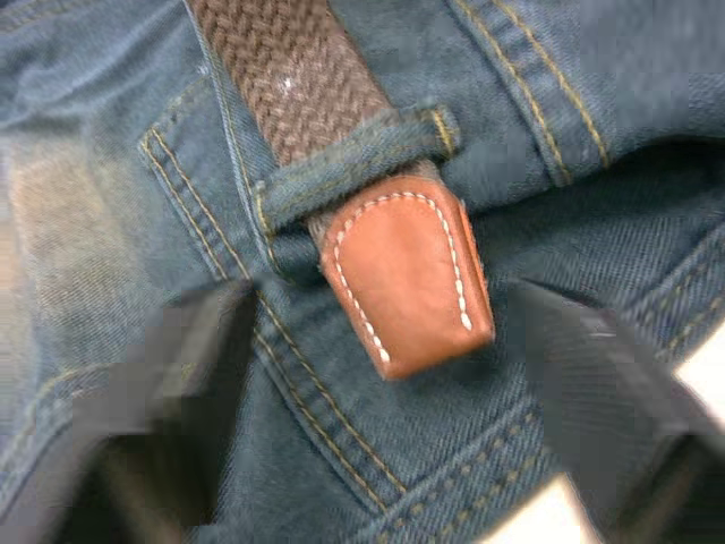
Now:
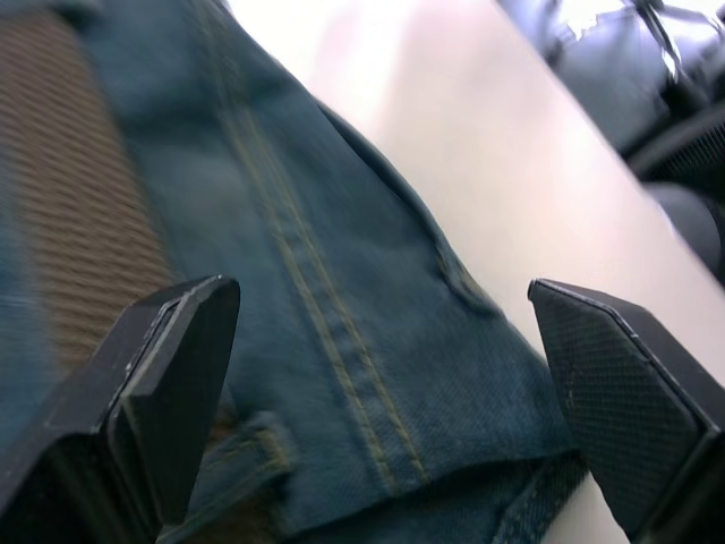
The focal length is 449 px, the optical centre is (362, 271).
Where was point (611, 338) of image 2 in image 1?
on the gripper
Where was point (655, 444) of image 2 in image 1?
on the gripper
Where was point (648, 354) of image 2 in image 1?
on the gripper
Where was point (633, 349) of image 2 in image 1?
on the gripper
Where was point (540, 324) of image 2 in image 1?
on the gripper
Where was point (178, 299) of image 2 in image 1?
on the gripper
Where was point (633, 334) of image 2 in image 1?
on the gripper
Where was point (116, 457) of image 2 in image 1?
on the gripper
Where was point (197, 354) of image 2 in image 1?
on the gripper
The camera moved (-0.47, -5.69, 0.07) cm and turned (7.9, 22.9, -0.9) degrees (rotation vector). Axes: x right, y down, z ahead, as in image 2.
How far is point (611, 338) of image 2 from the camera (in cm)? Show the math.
Match in image 1: it moves with the camera, so can't triangulate
Depth by eye ≈ 7.2 cm
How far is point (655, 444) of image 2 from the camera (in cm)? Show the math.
Match in image 1: it moves with the camera, so can't triangulate
Depth by eye ≈ 6.2 cm
